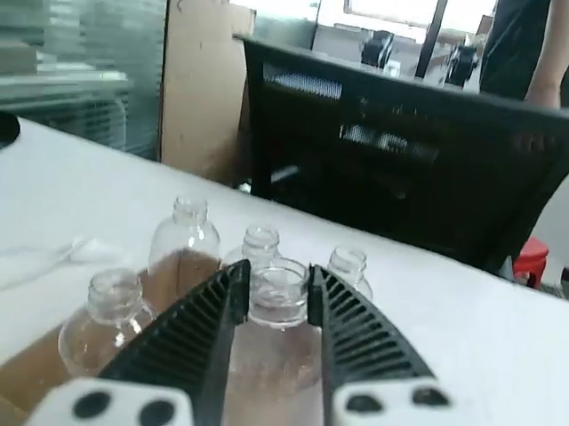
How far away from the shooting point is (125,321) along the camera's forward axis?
0.501ft

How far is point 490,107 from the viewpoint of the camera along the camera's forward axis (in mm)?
464

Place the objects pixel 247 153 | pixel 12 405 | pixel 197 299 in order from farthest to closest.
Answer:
pixel 247 153 > pixel 12 405 > pixel 197 299

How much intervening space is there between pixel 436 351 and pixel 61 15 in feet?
3.680

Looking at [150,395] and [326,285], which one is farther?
[326,285]

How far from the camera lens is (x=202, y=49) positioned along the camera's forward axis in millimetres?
1273

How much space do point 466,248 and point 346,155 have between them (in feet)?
0.790

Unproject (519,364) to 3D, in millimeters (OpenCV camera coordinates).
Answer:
(186, 124, 330)

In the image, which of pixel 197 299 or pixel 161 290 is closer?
pixel 197 299

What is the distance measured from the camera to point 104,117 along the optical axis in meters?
1.179

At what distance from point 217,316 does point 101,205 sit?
370 millimetres

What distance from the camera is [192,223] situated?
22.8 centimetres

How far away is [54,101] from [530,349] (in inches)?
44.31

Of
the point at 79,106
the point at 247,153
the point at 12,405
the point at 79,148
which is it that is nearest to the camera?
the point at 12,405

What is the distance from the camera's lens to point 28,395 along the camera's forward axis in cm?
21.6

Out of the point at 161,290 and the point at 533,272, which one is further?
the point at 533,272

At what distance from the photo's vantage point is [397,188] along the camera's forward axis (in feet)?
2.041

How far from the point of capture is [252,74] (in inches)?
25.05

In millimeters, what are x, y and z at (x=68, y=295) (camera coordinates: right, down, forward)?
(-169, 62, 300)

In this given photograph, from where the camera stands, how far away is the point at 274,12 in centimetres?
174.5

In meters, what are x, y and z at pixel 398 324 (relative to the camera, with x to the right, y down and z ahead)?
(0.090, 0.095, 0.345)

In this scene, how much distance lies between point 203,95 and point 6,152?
93.0 cm

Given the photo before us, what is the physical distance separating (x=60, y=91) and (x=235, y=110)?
2.241ft
